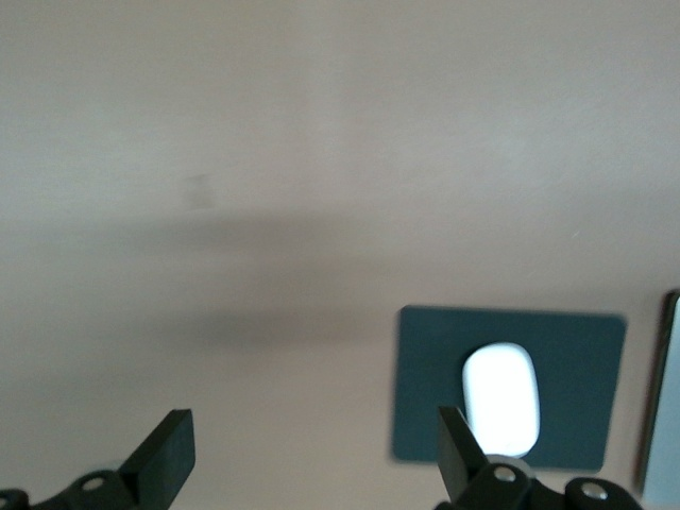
The straight-line distance between the surface at (265, 168) and the surface at (512, 164) is 212 mm.
The mouse at pixel (502, 398) sits 366 mm from the camera.
In camera coordinates, the surface at (298, 415) has a depth of 400 mm.
